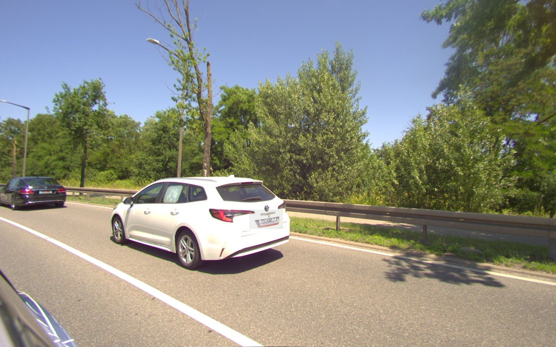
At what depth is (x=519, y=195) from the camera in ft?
39.4

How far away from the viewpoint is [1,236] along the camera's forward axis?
735cm

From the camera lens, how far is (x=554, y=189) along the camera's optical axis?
11.8m

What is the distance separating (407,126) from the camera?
19.3 metres

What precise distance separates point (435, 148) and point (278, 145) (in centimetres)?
684

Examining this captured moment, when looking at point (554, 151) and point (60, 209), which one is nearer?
point (554, 151)

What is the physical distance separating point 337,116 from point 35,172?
44.5 metres

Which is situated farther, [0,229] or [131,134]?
[131,134]

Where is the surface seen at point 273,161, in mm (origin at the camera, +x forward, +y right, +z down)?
(16054, -24, -596)

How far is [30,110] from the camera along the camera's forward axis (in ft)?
103

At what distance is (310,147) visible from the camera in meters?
13.6

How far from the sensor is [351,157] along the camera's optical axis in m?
14.7

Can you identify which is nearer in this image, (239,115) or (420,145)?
(420,145)

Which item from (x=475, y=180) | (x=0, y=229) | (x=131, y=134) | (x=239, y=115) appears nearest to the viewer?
(x=0, y=229)

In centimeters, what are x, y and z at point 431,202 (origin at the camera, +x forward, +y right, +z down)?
(1217, 667, 123)

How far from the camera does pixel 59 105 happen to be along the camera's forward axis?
18.2m

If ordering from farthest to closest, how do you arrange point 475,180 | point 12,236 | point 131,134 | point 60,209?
point 131,134
point 60,209
point 475,180
point 12,236

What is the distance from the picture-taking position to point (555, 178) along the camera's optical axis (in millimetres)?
11997

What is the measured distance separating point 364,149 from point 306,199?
11362mm

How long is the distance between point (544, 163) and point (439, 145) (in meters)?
4.43

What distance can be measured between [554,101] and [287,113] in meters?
13.5

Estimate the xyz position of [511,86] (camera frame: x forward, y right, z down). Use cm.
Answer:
(661, 544, -192)

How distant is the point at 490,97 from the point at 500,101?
119 cm
